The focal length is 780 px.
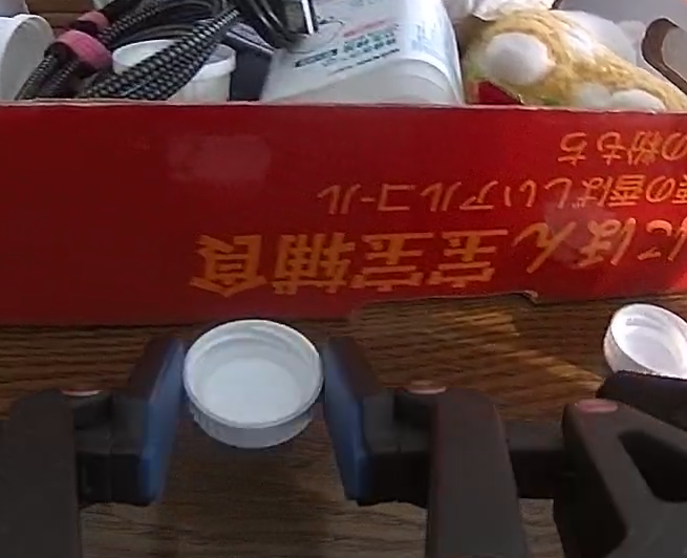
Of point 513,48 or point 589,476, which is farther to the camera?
point 513,48

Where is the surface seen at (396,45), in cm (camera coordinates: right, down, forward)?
(1.7, -7.0, 22.8)

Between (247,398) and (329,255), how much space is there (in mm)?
66

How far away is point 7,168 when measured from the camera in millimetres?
166

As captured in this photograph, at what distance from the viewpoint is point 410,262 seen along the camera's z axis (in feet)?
0.698

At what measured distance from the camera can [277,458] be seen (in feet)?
0.604

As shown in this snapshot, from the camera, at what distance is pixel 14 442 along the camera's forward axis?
8.5 centimetres

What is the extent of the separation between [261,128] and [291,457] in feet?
0.256

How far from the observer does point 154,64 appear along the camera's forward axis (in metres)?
0.219

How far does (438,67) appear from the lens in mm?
225

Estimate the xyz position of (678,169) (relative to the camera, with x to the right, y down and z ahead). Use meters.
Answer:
(0.099, -0.029, 0.214)

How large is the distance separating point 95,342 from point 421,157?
9.8 cm

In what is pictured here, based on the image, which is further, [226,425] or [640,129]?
[640,129]

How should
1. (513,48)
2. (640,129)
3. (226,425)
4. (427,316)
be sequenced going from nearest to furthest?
(226,425), (640,129), (427,316), (513,48)

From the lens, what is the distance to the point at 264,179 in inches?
7.20

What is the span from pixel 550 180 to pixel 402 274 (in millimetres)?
47

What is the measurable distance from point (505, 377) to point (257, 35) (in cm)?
13.6

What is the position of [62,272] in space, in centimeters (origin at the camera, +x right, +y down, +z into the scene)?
(-7.1, -0.1, 19.0)

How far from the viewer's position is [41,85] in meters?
0.255

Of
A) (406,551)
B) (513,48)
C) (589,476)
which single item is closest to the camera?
(589,476)

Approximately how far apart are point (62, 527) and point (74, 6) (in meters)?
0.347

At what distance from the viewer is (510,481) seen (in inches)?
3.26

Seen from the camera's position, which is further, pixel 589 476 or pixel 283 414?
pixel 283 414
